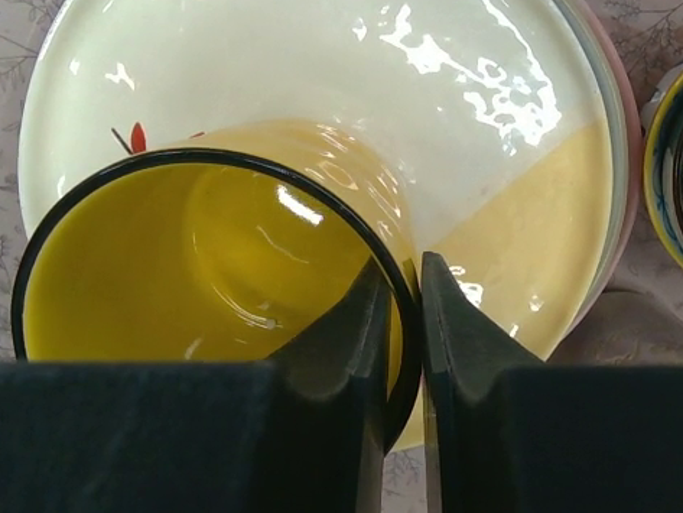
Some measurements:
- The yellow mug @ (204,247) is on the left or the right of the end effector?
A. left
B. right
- A.
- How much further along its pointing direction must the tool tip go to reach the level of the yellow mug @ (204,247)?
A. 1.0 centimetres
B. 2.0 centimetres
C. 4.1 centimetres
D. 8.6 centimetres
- B.
